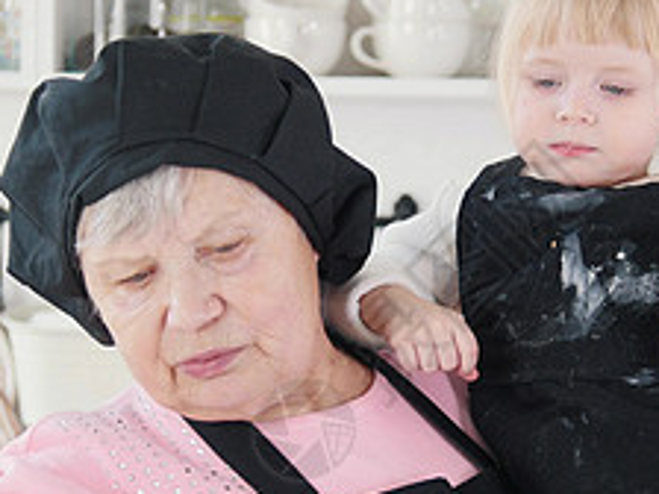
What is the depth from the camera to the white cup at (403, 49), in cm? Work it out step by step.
Edges: (349, 49), (470, 49)
Physical size across the line of sight ≈ 17.6 cm
Size in the image = 470 - 349 = 121 px
Focal length ≈ 1740 px
Distance from the camera = focal length × physical size / size in the image = 1740 × 17.6 / 121 = 253.1 cm
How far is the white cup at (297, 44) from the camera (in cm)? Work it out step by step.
Edges: (243, 27), (346, 45)
Physical size across the line of sight ≈ 15.2 cm
Size in the image = √((346 - 243)² + (45 - 27)²) = 105 px
Distance from the camera = focal length × physical size / size in the image = 1740 × 15.2 / 105 = 251.9 cm
